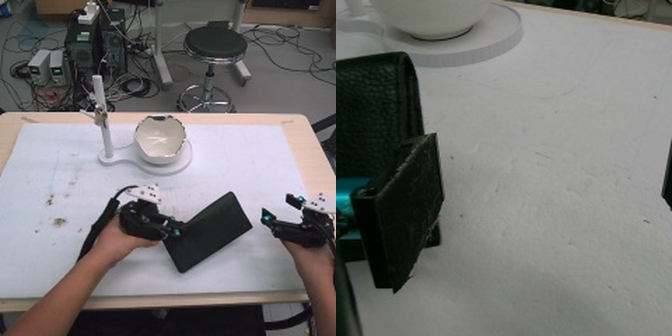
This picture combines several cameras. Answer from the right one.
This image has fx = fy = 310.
[INFO] depth of the surface at (665, 157): 20.4 cm.
[INFO] the surface at (562, 81)/the surface at (571, 237) farther from lens: The surface at (562, 81).
[INFO] the surface at (376, 14) distance from viewpoint: 41.7 cm.
[INFO] the surface at (385, 237) depth value: 7.5 cm.
[INFO] sensor-to-surface at (581, 255) distance: 16.0 cm.
[INFO] camera range to the surface at (490, 318): 14.3 cm.
[INFO] the surface at (562, 81) ↔ the surface at (385, 237) distance: 24.6 cm.
